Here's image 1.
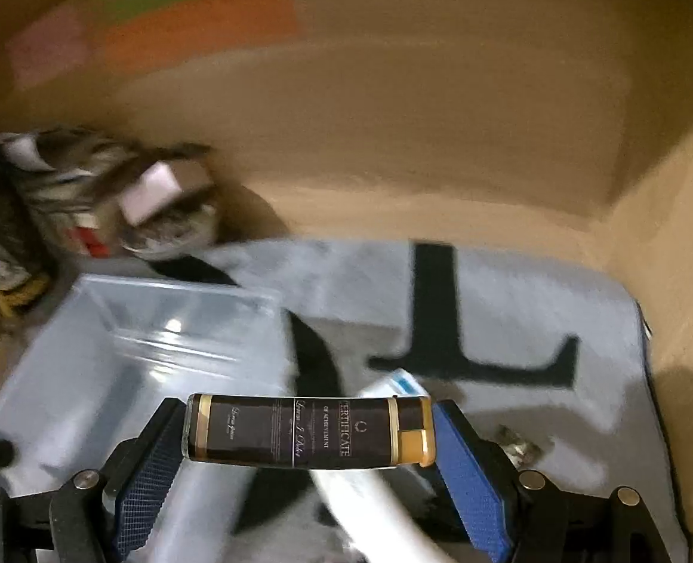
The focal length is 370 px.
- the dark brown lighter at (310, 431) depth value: 10.5 centimeters
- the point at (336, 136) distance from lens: 33.6 centimeters
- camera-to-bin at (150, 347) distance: 26.1 centimeters
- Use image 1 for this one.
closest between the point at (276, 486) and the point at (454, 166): The point at (276, 486)
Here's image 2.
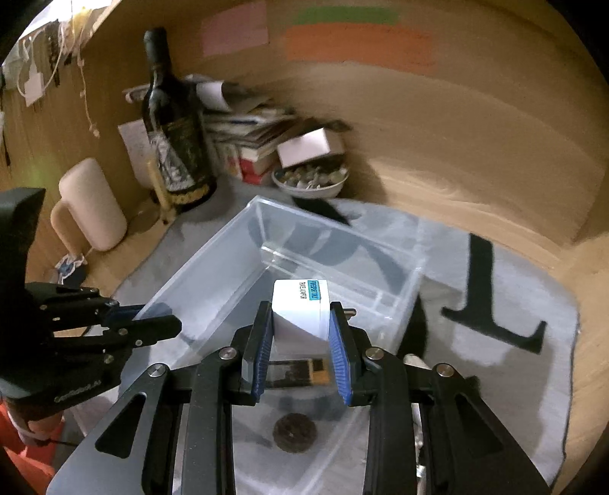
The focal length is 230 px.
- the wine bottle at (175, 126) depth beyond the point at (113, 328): 10.6 centimeters
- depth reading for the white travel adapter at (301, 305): 11.6 centimeters
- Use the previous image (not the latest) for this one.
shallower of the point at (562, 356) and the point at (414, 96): The point at (562, 356)
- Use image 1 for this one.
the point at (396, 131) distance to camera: 32.4 centimeters
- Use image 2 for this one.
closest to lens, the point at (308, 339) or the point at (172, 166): The point at (308, 339)
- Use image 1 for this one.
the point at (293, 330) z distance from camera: 28.4 centimeters
